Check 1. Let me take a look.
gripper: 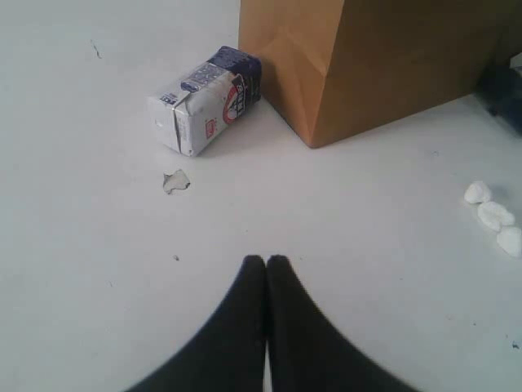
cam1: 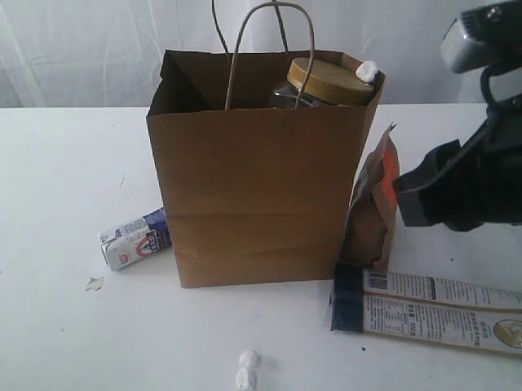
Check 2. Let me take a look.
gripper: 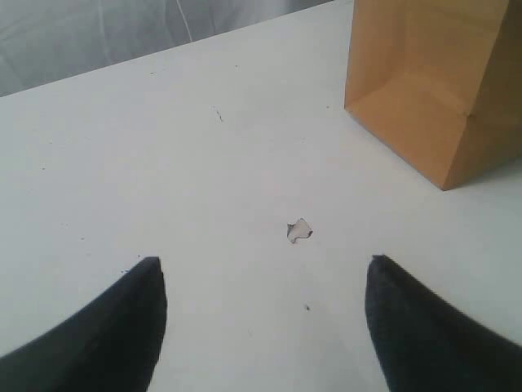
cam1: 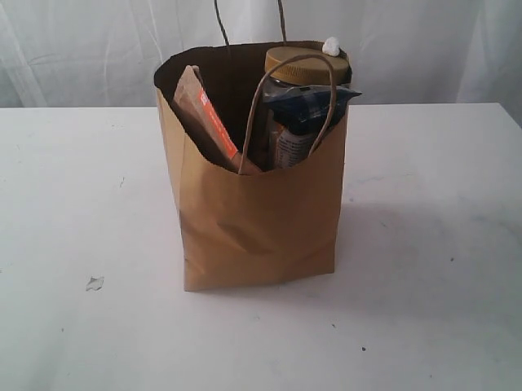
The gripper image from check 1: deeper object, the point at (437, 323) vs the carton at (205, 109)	carton at (205, 109)
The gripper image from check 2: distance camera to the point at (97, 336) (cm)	7.6
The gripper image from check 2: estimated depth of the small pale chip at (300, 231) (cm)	32.5
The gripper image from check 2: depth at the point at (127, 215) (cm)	37.7
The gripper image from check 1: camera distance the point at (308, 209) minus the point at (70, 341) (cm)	8.0
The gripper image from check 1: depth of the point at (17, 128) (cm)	34.0
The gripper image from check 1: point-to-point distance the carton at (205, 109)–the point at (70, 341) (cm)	17.7
